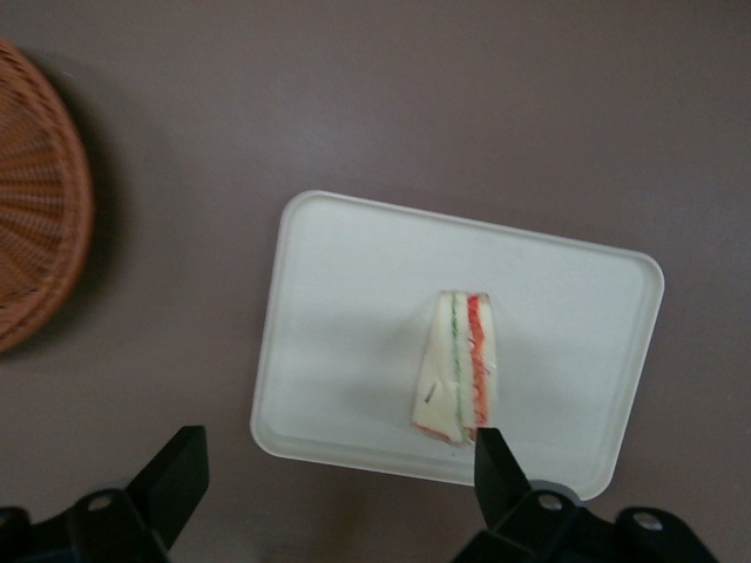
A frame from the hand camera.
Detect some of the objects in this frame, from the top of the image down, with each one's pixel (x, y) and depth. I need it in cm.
brown wicker basket: [46, 195]; 40.4 cm
white tray: [357, 283]; 44.2 cm
wrapped sandwich: [457, 381]; 43.5 cm

